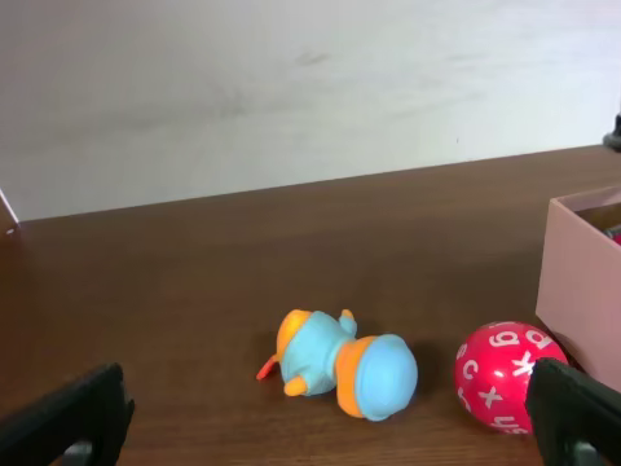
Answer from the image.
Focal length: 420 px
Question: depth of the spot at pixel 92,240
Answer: 592 mm

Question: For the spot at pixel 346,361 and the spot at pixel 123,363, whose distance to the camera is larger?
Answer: the spot at pixel 123,363

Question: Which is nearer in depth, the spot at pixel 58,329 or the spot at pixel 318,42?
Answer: the spot at pixel 58,329

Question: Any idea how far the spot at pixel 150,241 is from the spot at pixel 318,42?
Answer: 336 mm

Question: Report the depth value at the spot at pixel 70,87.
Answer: 590 mm

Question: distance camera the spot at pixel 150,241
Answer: 555 mm

